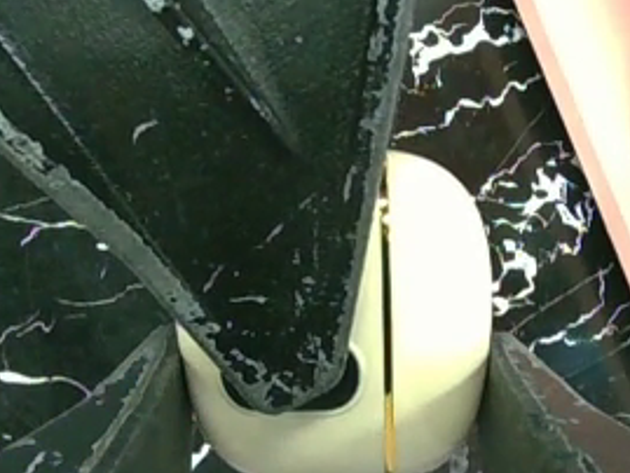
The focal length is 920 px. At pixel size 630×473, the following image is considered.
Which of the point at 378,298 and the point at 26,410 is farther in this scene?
the point at 26,410

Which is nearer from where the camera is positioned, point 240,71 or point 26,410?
point 240,71

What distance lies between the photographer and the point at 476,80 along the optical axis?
0.517 meters

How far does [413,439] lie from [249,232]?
4.1cm

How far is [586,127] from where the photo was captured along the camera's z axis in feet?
1.654

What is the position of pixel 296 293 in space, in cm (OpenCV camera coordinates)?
(-0.2, 0.7, 11.2)

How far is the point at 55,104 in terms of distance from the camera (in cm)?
10.4

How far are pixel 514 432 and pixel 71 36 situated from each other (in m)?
0.068

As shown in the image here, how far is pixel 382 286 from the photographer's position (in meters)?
0.121

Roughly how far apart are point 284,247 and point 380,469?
0.138 feet

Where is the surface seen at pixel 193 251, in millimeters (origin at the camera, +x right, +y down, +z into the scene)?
(-15, 2, 111)

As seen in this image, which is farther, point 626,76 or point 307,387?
point 626,76

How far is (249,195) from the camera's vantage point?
107 mm

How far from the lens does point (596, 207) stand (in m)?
0.526

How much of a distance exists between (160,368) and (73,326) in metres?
0.273

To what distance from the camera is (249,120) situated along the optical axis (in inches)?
4.05

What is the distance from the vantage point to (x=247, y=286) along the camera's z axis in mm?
112

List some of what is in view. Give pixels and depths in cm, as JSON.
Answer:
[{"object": "charging case", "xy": [422, 317], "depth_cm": 12.2}]
